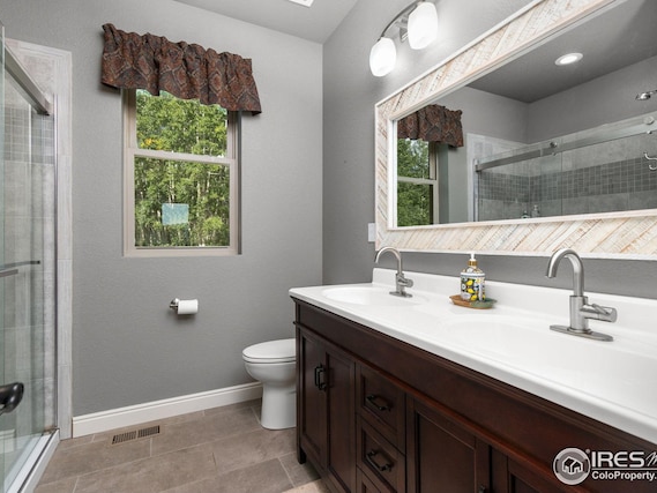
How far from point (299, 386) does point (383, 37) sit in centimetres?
184

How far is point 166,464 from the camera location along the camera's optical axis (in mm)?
1629

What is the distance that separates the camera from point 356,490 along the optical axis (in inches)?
45.0

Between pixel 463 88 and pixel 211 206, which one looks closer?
pixel 463 88

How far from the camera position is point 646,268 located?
2.88 feet

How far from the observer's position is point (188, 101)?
2.24m

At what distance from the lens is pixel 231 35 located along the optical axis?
7.42 ft

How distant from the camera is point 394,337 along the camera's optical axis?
2.98 ft

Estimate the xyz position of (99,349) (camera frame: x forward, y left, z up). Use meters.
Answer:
(1.93, 1.33, -0.60)

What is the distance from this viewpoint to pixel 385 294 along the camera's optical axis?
1.61 m

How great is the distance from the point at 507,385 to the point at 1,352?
184 cm

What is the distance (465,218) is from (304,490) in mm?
1369

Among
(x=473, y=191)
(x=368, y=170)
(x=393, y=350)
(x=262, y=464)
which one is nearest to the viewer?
(x=393, y=350)

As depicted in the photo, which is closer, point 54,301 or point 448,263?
point 448,263

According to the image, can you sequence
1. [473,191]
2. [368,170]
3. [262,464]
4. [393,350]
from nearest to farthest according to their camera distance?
[393,350] → [473,191] → [262,464] → [368,170]

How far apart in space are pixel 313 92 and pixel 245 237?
1.22 m

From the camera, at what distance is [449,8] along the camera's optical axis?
1426mm

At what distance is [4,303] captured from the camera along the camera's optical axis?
4.58 ft

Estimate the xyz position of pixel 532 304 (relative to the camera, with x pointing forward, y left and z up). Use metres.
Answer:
(1.08, -0.66, -0.19)

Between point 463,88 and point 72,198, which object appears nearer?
point 463,88

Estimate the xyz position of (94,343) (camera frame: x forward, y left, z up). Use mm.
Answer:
(1918, 1357, -560)

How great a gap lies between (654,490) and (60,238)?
238 centimetres

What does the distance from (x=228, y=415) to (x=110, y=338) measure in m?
0.85
